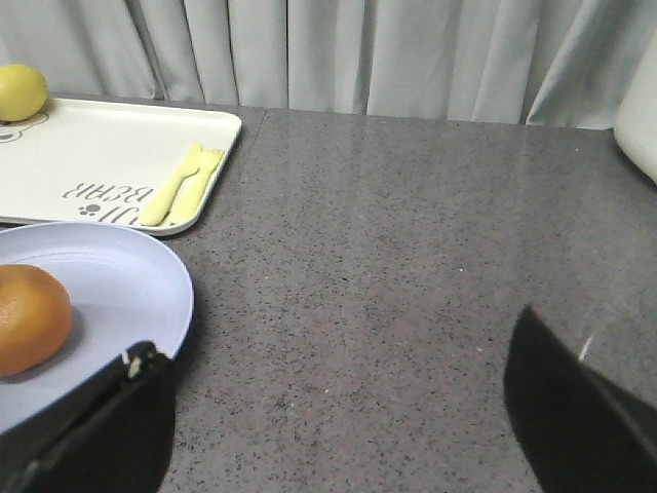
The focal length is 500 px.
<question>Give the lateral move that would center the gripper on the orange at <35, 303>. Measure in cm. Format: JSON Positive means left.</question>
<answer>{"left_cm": 19.0}</answer>
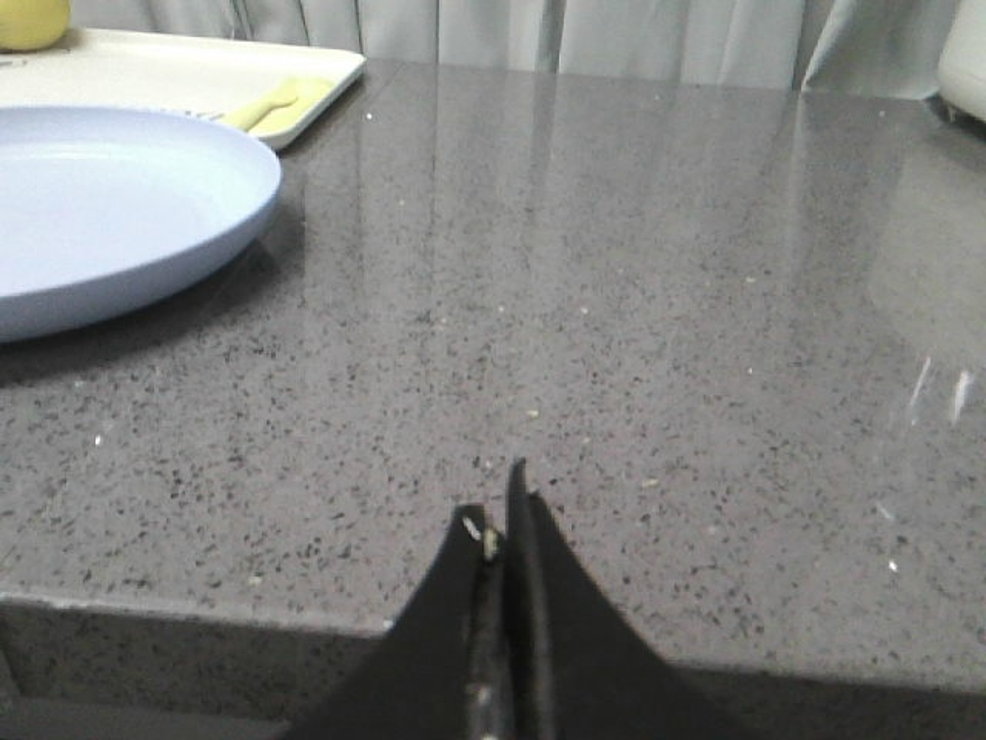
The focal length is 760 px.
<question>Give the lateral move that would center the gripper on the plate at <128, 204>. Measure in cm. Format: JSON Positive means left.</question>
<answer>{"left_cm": 17.8}</answer>
